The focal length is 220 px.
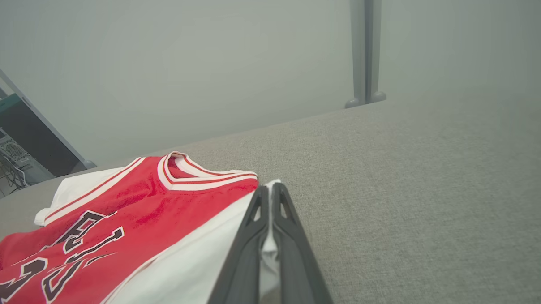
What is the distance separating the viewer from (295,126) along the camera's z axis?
341 millimetres

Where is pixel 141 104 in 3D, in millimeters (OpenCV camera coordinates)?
(-361, -133, 607)

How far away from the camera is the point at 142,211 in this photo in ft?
0.785

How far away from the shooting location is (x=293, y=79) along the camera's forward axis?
22.33 inches

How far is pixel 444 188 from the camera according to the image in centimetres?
18.9

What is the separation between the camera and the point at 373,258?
0.518 ft

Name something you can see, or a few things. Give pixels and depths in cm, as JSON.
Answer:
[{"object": "grey post", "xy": [366, 46], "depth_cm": 52.1}]

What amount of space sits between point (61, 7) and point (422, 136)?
725mm

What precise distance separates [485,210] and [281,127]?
0.823 feet

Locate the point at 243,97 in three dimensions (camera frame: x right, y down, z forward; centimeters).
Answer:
(-7.2, -14.8, 59.8)

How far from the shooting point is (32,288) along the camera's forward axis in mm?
181

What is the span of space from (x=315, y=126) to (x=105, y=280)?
0.290m

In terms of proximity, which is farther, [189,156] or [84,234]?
[189,156]

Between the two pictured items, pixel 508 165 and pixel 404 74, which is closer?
pixel 508 165

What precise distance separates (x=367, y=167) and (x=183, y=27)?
498 millimetres

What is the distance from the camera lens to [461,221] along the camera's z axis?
0.535 feet

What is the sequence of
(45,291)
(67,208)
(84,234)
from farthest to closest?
1. (67,208)
2. (84,234)
3. (45,291)

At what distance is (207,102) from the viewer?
0.606 meters
